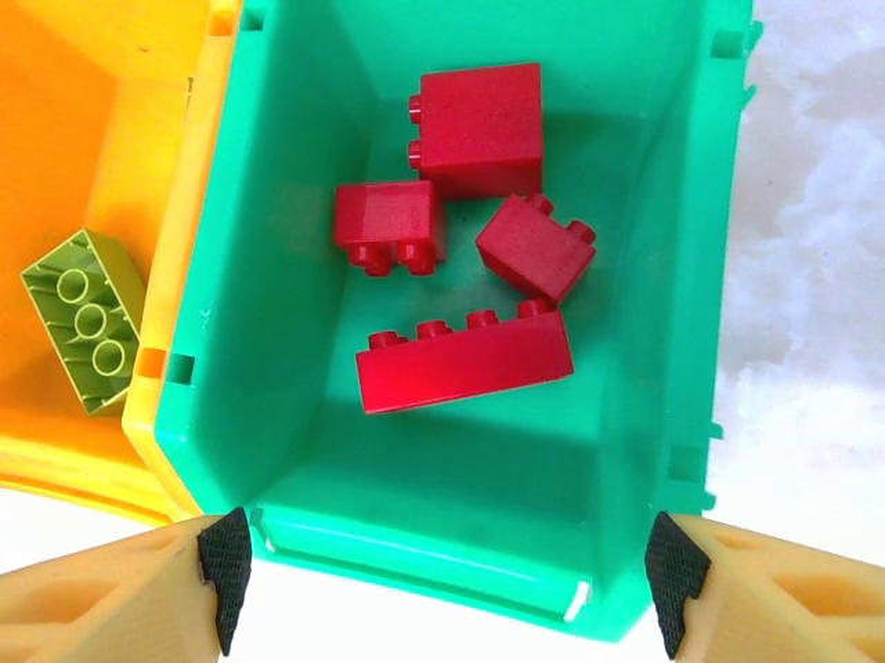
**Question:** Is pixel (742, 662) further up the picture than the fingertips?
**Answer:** Nope.

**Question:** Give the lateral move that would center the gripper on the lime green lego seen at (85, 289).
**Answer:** About 13.7 cm to the left, I think.

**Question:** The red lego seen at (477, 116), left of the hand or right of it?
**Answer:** My answer: right.

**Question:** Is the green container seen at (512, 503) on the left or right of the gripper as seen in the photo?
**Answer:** The green container seen at (512, 503)? right.

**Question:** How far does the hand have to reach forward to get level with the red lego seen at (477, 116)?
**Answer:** 11.5 cm from the fingertips.

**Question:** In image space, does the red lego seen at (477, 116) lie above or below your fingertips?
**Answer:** In the photo, the red lego seen at (477, 116) is above the fingertips.

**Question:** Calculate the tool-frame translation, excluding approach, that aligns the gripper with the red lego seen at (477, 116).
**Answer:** The sideways and vertical offset from the gripper's axis to the red lego seen at (477, 116) is 1.1 cm to the right and 6.1 cm up.

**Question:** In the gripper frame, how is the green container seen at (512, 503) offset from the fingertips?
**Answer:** Go 2.3 cm to the right, 5.9 cm down and 7.3 cm forward.

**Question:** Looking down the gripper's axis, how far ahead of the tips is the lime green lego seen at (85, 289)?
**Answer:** The lime green lego seen at (85, 289): 12.5 cm.

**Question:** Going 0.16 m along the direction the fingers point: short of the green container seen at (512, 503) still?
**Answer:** Nope

